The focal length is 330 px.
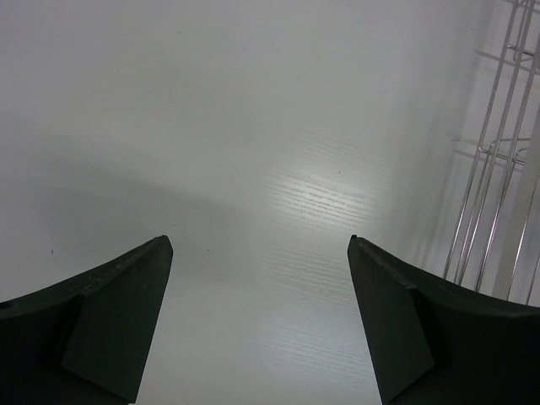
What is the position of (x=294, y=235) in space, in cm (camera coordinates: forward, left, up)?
(32.6, -2.1, -3.2)

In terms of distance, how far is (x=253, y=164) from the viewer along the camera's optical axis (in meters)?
0.316

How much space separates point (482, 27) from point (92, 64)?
1.292 feet

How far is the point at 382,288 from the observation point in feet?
0.344

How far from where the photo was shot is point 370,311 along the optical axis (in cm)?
11.8

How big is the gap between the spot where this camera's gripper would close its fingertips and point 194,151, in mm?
187

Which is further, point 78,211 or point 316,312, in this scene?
point 316,312

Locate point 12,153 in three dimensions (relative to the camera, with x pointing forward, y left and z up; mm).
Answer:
(290, 231, 44)

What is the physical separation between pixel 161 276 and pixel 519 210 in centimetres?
25.0

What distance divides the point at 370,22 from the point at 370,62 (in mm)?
41

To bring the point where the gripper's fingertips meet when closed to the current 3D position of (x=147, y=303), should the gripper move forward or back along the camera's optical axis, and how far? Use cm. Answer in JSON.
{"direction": "back", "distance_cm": 2.7}

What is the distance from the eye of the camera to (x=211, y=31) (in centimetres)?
31.0

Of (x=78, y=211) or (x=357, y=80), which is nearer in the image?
(x=78, y=211)

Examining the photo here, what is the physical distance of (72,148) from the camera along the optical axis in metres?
0.297

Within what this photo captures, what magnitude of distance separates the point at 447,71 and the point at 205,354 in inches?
14.87

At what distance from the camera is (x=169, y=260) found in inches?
5.96

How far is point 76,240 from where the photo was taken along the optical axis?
299mm

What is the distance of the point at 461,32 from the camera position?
34.4 cm

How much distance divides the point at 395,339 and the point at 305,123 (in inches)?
10.02

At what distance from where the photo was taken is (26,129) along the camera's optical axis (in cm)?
29.1

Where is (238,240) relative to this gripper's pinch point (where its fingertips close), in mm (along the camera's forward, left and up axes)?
(170, 27, -18)

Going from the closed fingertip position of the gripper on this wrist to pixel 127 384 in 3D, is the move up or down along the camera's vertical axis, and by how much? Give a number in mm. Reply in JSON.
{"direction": "down", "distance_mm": 40}

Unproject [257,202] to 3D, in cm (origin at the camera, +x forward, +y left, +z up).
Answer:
(32.0, 1.5, 0.1)

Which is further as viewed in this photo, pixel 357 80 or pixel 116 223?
pixel 357 80

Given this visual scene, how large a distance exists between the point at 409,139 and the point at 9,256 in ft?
1.297
